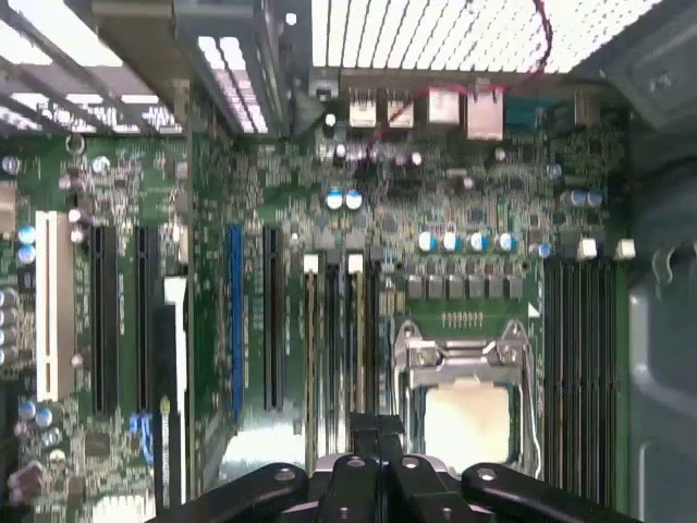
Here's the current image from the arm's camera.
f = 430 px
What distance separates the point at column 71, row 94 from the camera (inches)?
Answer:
around 6.3 inches
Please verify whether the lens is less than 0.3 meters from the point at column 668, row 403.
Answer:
yes
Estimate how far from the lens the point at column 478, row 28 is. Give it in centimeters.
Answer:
around 15.1 centimeters
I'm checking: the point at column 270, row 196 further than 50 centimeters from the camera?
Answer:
no
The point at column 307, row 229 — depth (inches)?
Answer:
around 8.5 inches
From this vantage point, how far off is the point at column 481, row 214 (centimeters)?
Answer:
around 22.2 centimeters
